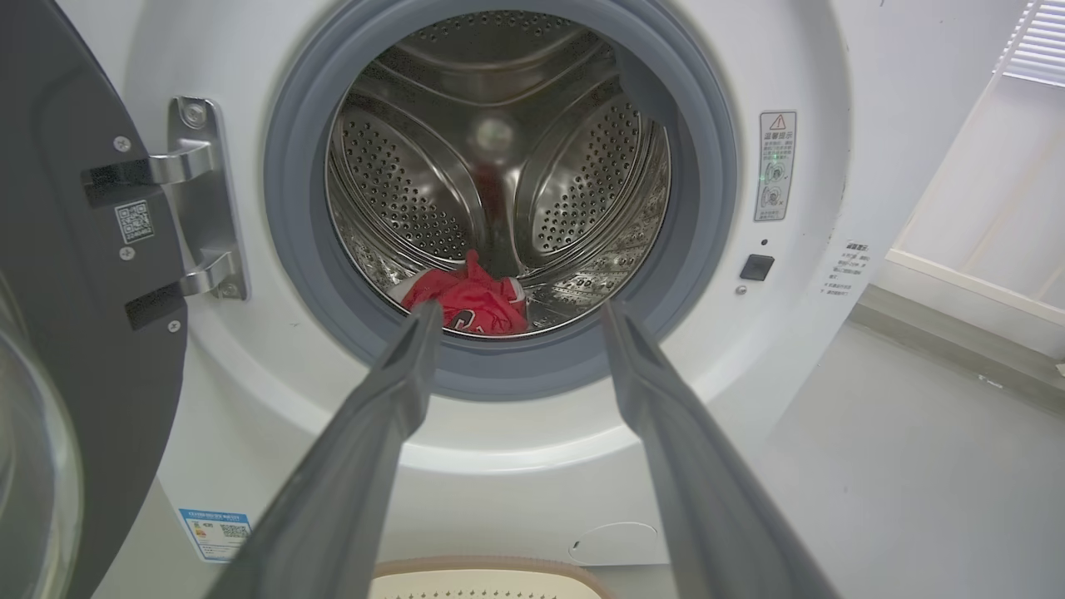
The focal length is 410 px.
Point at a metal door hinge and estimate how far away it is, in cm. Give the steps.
Pixel: (186, 169)
Edge pixels: (175, 98), (207, 291)
Size in pixels = sqrt((207 - 175)**2 + (291 - 98)**2) = 196 px
True size ~ 12.4 cm
Distance = focal length * true size / size in pixels = 410 * 12.4 / 196 = 25.9 cm
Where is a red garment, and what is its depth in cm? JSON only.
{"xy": [482, 302], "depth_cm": 52.7}
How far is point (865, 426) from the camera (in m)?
0.954
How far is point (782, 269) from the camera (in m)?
0.347
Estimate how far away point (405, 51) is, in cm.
56.0
